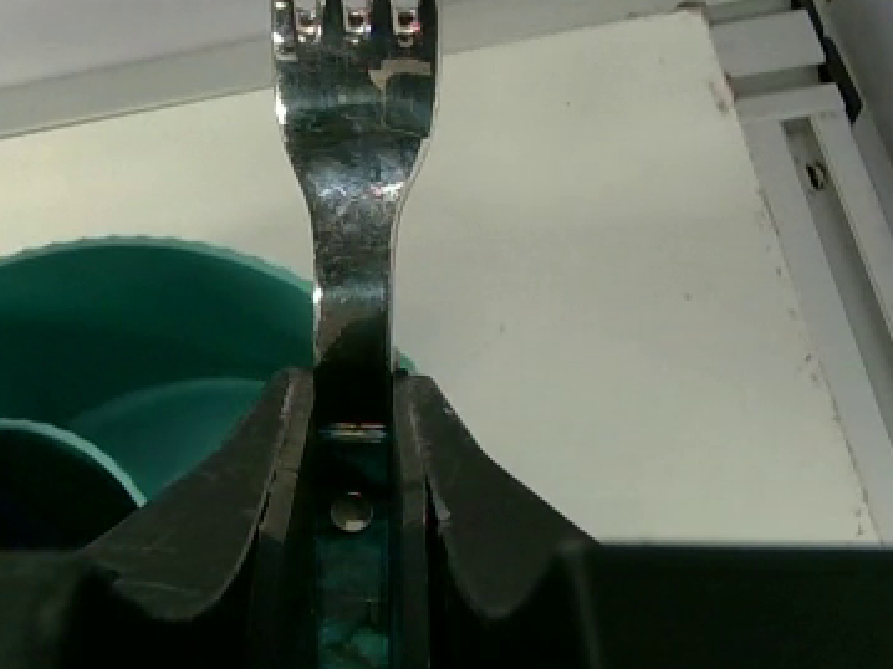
Since the teal caddy at (138,302) won't move, the silver-headed fork at (351,88) must go to the left in the image to meet it.
The answer for where the teal caddy at (138,302) is vertically in the image relative to the silver-headed fork at (351,88) is down.
the depth move for the teal caddy at (138,302) to reach the silver-headed fork at (351,88), relative to the camera, is closer
